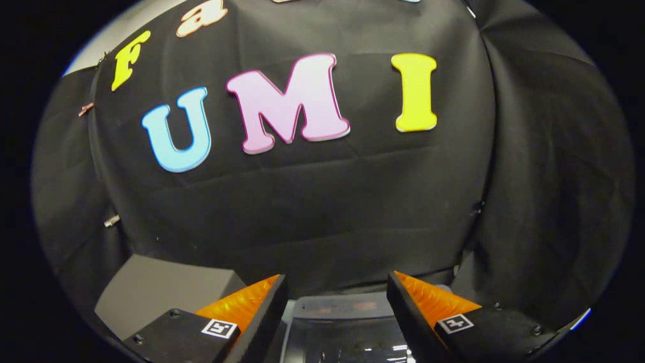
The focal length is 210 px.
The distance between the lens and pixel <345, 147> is 642 mm.
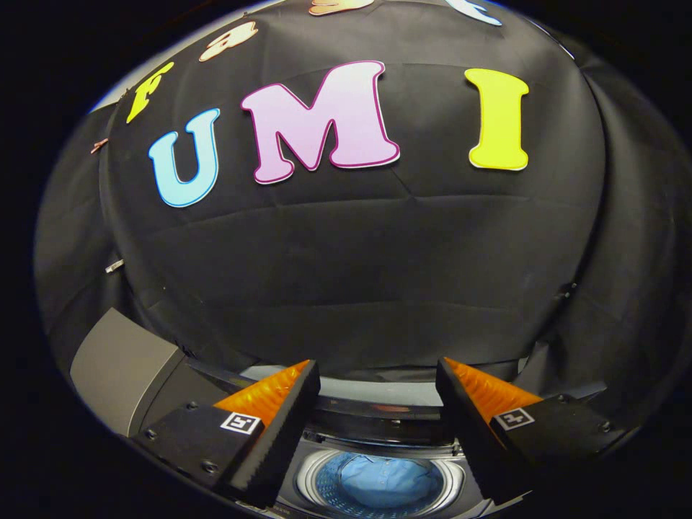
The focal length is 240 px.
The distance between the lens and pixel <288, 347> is 871 mm.
